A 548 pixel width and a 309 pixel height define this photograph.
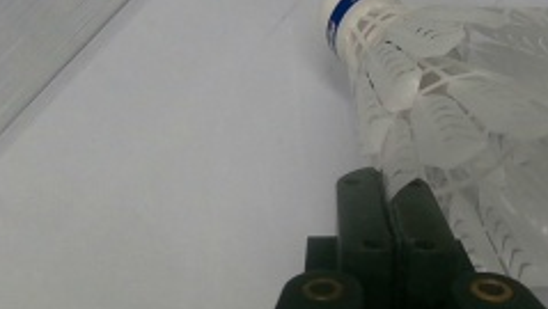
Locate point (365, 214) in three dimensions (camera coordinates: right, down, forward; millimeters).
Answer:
(17, 11, 92)

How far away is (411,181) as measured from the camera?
10.6 cm

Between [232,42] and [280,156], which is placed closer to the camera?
[280,156]

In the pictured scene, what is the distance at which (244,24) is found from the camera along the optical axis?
0.199m

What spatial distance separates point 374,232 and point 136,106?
5.51 inches

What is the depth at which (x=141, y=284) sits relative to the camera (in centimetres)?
17.3

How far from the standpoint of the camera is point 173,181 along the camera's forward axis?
184 millimetres

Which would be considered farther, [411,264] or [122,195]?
[122,195]

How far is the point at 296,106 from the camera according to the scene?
0.583 feet

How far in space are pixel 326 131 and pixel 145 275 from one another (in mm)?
79

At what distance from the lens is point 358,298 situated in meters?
0.069

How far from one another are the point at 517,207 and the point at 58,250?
15.8cm

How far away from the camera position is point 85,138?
20.4 cm

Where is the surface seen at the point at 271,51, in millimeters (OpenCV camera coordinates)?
(0, -38, 190)

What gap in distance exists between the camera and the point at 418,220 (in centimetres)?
8.7

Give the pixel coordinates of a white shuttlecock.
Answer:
[473,117]

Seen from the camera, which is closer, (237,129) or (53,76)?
(237,129)

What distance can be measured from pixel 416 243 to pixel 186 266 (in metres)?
0.107
